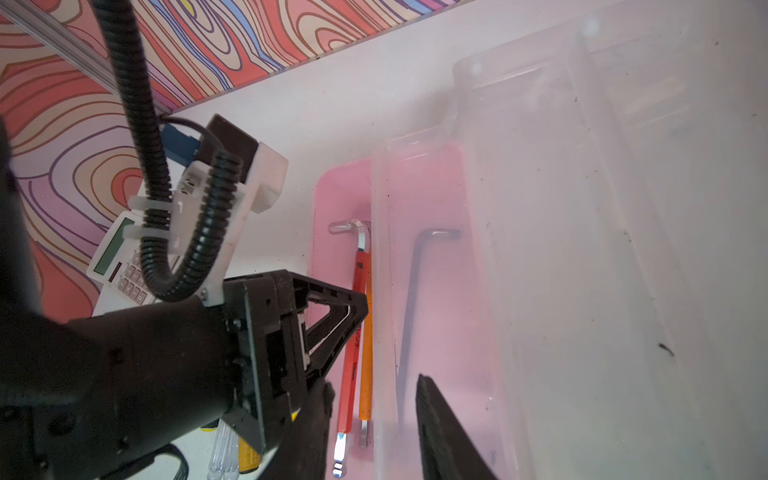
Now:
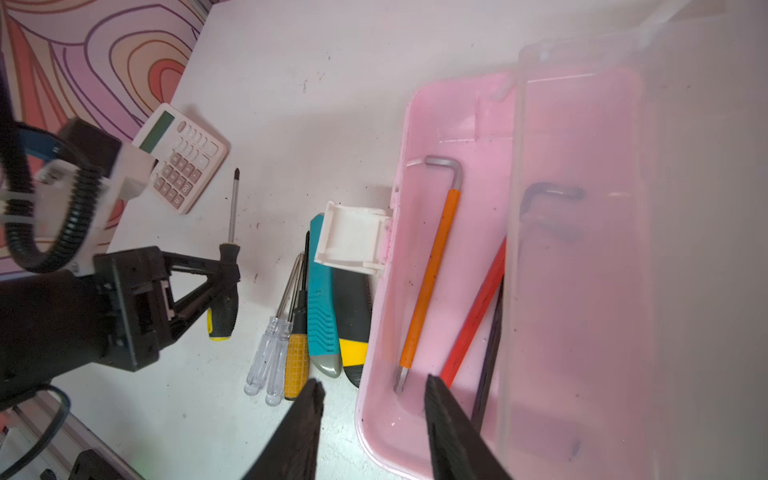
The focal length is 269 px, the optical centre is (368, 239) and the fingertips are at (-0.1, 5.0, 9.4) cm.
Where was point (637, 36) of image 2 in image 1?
[443, 129]
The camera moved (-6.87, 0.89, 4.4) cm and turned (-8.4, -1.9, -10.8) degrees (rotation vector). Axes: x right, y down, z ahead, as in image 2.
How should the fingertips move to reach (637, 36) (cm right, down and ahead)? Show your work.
Match in image 1: (443, 129)
Lens distortion: small
Corrected for the turn = (443, 129) rotated by (8.4, 1.9, 10.8) degrees = (483, 97)
Disparity in x = 483 - 637 = -154 px
Pixels from centre = 483 - 368 = 115 px
Depth = (focal length * move right - pixels from centre * move ahead) / disparity = (269 * (-6.87) - 115 * 4.4) / (-154) = (-1848.03 - 506) / (-154) = -2354.03 / (-154) = 15.3 cm
Right of the camera ≈ 15.3 cm
Down from the camera ≈ -10.8 cm
From the fingertips = (right, down, depth) - fingertips = (15.3, -10.8, 15.3) - (-0.1, 5.0, 9.4) = (15.4, -15.8, 5.9) cm
Between the fingers? no
